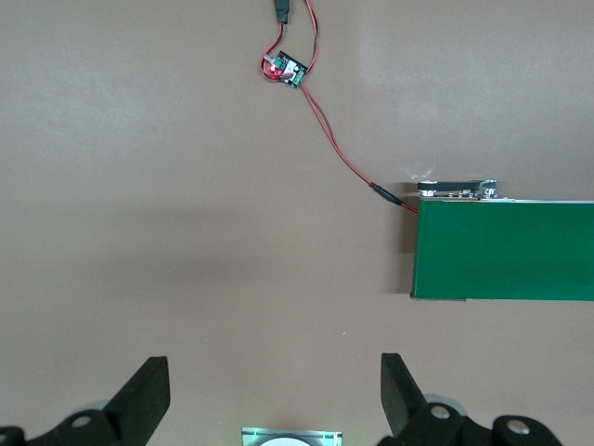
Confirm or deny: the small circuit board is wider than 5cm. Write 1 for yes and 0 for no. 0
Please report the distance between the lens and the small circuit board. 53.3cm.
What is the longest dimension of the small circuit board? 5.0cm.
